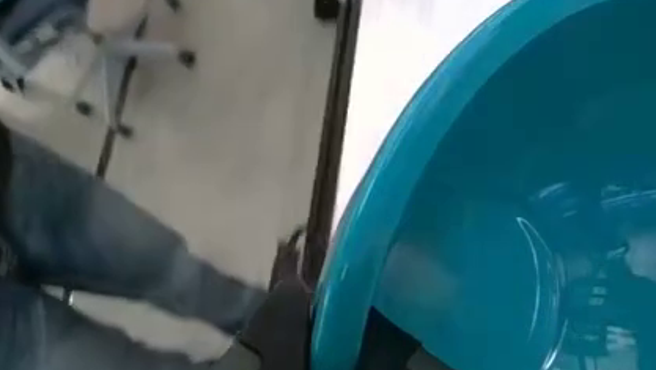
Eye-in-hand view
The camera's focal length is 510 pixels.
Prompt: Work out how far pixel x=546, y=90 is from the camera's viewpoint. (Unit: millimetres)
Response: roughly 120 millimetres

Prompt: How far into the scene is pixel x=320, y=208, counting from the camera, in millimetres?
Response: roughly 404 millimetres

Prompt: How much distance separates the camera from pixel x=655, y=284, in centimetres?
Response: roughly 14.0 centimetres

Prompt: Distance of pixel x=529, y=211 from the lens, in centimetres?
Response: roughly 13.5 centimetres

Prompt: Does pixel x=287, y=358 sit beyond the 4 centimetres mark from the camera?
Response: yes

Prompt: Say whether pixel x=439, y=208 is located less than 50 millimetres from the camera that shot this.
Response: no

